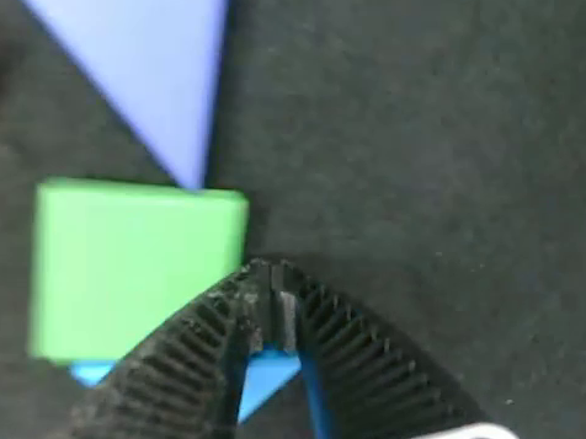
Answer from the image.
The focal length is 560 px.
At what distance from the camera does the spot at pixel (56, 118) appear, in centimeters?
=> 11.0 cm.
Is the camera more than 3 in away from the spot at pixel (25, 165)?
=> Yes.
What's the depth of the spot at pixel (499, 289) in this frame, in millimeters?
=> 140 mm.
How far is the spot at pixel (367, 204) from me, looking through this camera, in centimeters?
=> 12.6 cm.
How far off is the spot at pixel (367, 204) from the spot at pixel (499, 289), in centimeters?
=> 4.3 cm.
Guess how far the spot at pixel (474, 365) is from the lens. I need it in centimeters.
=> 14.6 cm.
